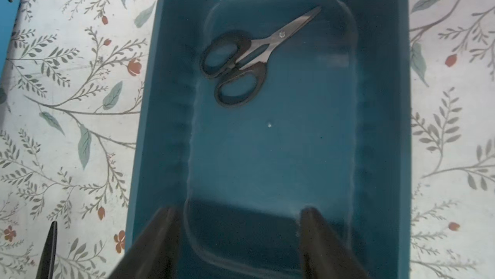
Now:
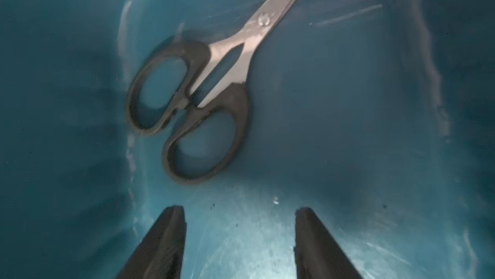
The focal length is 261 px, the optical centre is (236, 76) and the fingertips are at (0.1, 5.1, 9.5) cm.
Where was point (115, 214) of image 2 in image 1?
[184, 113]
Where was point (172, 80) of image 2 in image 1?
[227, 53]
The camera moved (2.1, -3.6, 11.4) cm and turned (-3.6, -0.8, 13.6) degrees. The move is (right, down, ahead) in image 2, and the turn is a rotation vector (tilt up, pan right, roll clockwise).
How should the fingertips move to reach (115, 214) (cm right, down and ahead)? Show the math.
In image 1: (184, 113)
Lens distortion: small
Without the rotation = (184, 113) rotated by (3.6, 0.8, -13.6) degrees = (196, 107)
Parallax in y = 107 - 214 = -107 px
Pixels from centre = 107 - 76 = 31 px
Depth = (focal length * move down - pixels from centre * move ahead) / parallax = (261 * (-3.6) - 31 * 11.4) / (-107) = (-939.6 - 353.4) / (-107) = -1293 / (-107) = 12.1 cm
Right of the camera: about -5.6 cm
Down from the camera: about 6.0 cm
From the fingertips = (right, down, depth) - fingertips = (-5.6, 6.0, 12.1) - (0.1, 5.1, 9.5) = (-5.7, 0.9, 2.6) cm
Would the fingertips close on that exact spot? no
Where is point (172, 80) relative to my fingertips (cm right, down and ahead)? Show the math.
In image 1: (227, 53)
Lens distortion: small
Without the rotation = (227, 53) rotated by (3.6, 0.8, -13.6) degrees = (223, 39)
Parallax in x = 223 - 172 = 51 px
Pixels from centre = 223 - 236 = -13 px
Depth = (focal length * move right - pixels from centre * move ahead) / parallax = (261 * 2.1 - (-13) * 11.4) / 51 = (548.1 - (-148.2)) / 51 = 696.3 / 51 = 13.7 cm
Right of the camera = (x - centre x) * depth / focal length = (172 - 236) * 13.7 / 261 = -3.4 cm
Down from the camera = (y - centre y) * depth / focal length = (80 - 76) * 13.7 / 261 = 0.2 cm
From the fingertips = (right, down, depth) - fingertips = (-3.4, 0.2, 13.7) - (0.1, 5.1, 9.5) = (-3.5, -4.9, 4.2) cm
Would the fingertips close on that exact spot? no
